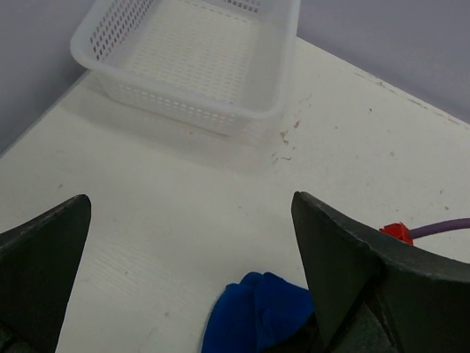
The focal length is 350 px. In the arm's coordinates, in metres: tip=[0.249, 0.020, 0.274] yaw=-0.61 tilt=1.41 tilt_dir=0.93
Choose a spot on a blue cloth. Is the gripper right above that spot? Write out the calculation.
Blue cloth: pixel (261, 310)
Going straight down, the gripper lands at: (154, 296)
Gap right in the picture ≈ 0.118 m
Gap up in the picture ≈ -0.013 m
Picture right, in the arm's axes = (cos(yaw), sin(yaw)) = (cos(-0.61), sin(-0.61)) = (0.820, -0.573)
Picture up, in the arm's axes = (-sin(yaw), cos(yaw)) = (0.573, 0.820)
Move = gap right × picture right + gap up × picture up = 0.118 × (0.820, -0.573) + (-0.013) × (0.573, 0.820) = (0.089, -0.078) m
New position = tip + move = (0.249, 0.020) + (0.089, -0.078) = (0.338, -0.058) m
Distance to move = √(0.089² + (-0.078)²) = 0.118 m
Lined up (within 0.02 m)? 0.118 ≥ 0.02, so no
